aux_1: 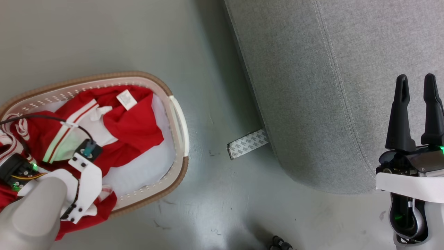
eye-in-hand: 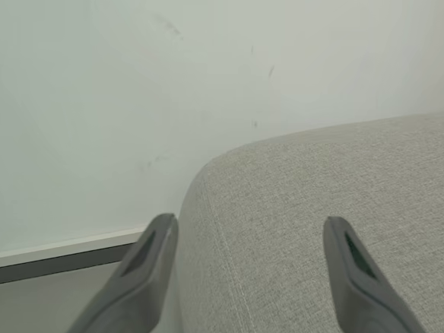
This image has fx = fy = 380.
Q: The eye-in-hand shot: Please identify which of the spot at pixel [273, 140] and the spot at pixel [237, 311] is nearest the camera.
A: The spot at pixel [237, 311] is closest.
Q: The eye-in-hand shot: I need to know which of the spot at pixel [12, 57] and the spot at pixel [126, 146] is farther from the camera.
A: The more distant is the spot at pixel [126, 146].
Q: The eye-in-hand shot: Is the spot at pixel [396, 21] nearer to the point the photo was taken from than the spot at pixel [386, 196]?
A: No.
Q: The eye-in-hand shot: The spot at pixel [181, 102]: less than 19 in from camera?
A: No.
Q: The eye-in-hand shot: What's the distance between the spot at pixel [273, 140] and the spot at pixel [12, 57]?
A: Somewhere around 15.7 in.
